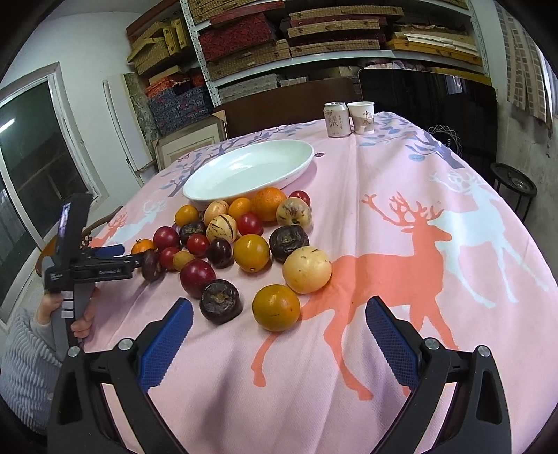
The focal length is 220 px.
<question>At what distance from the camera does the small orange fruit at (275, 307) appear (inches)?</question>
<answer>I'd estimate 6 in.</answer>
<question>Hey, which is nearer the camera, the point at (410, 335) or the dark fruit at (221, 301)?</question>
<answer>The point at (410, 335) is the nearer one.</answer>
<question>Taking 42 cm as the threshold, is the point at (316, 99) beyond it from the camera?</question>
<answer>yes</answer>
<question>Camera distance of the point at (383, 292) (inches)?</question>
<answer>Roughly 6 in from the viewpoint.</answer>
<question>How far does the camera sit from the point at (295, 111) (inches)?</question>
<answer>Maybe 44 in.</answer>
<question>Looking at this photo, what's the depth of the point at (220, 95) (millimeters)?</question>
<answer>Estimated at 1167 mm.</answer>
